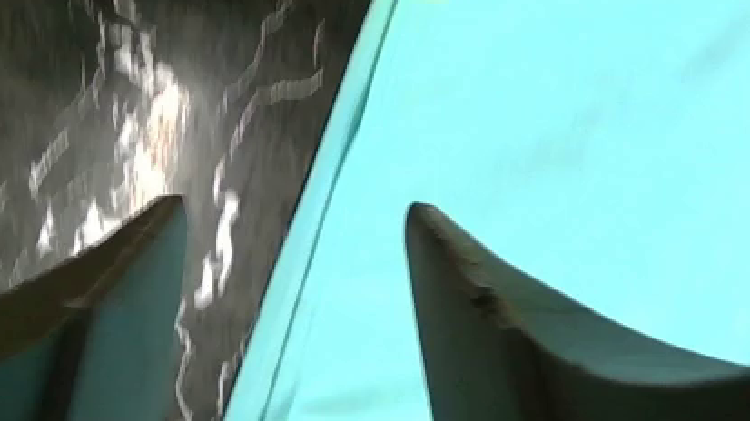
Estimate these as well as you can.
Q: How far ahead, along the approach direction, is the teal cloth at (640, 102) from the gripper fingers (cm)?
A: 19.0 centimeters.
Q: On which side, left or right, of the fingers is the teal cloth?
A: Right.
